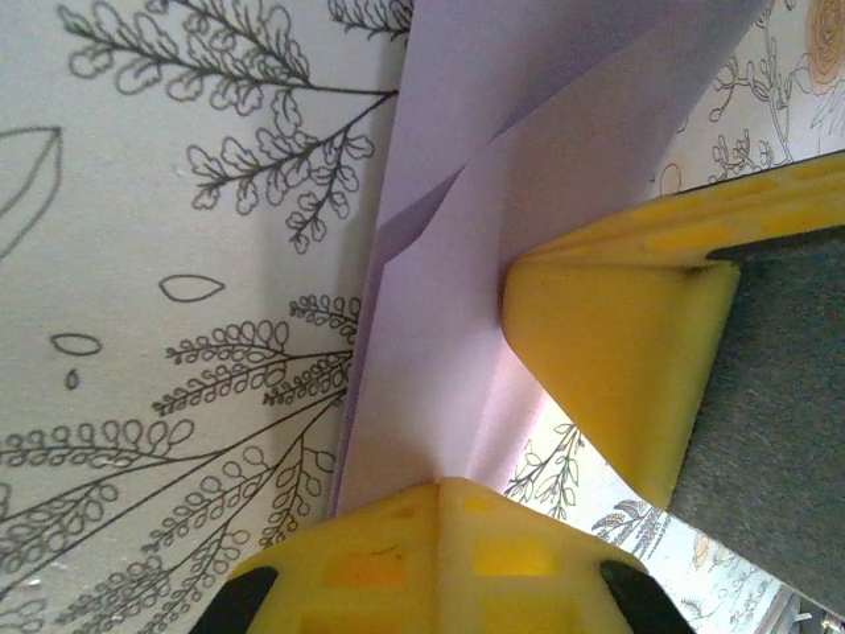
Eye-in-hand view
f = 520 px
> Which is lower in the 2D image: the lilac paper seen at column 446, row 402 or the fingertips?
the fingertips
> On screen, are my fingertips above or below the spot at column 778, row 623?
above
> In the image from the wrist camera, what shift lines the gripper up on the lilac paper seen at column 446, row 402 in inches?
0.1 inches to the right, 0.8 inches up
